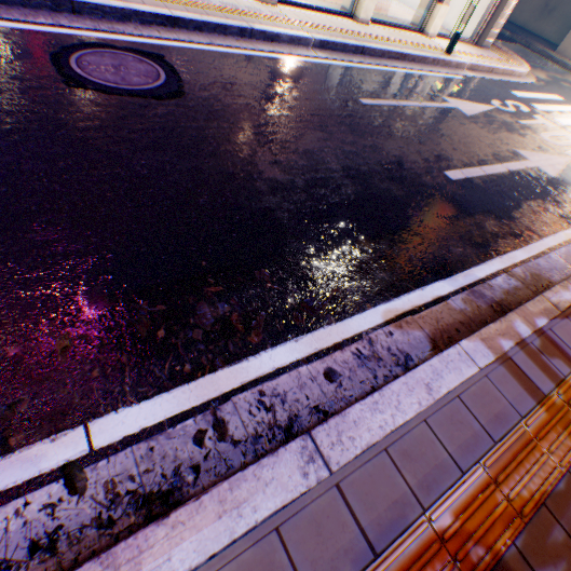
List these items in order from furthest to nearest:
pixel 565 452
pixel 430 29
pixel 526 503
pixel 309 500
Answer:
pixel 430 29, pixel 565 452, pixel 526 503, pixel 309 500

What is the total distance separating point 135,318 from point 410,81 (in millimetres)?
7884

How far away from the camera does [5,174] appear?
2716 millimetres

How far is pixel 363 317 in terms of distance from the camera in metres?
2.73

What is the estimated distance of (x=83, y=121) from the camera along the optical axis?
11.1 ft

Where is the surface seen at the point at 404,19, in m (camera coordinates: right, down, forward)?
(4.00, -8.93, 11.10)

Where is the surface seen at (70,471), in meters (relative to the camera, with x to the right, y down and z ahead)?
(-1.00, 0.86, 1.69)

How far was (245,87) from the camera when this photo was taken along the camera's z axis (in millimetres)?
4854

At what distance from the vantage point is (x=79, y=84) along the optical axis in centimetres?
377

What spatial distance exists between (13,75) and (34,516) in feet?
13.5

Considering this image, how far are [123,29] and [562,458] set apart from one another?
22.7 ft

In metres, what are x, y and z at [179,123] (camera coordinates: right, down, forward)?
(-1.17, -1.80, 3.81)

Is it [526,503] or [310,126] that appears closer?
[526,503]

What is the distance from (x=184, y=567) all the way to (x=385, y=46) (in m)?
9.74

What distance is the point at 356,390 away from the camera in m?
2.30

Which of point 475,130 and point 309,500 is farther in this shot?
point 475,130

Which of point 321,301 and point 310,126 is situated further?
point 310,126

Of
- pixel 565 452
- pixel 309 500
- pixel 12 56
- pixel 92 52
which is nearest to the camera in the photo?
pixel 309 500

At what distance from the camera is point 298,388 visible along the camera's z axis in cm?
221

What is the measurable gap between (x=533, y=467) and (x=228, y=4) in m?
8.34

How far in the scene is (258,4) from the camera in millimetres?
7151

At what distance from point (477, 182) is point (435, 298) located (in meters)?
2.85

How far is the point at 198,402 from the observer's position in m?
2.02
